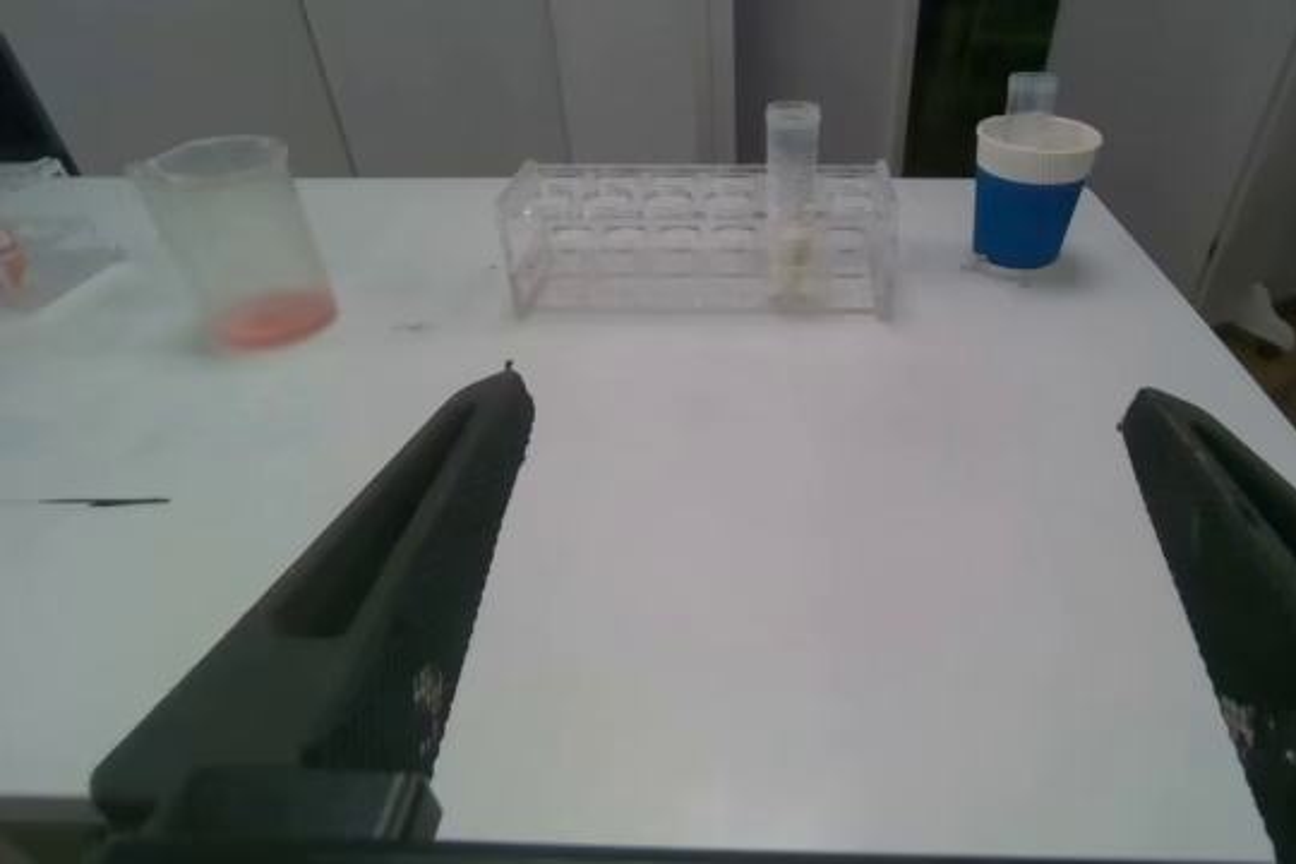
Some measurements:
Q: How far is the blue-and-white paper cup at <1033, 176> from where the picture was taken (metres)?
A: 0.482 m
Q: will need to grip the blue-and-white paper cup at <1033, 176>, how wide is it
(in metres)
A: 0.062 m
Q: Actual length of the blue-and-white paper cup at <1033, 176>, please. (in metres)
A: 0.097 m
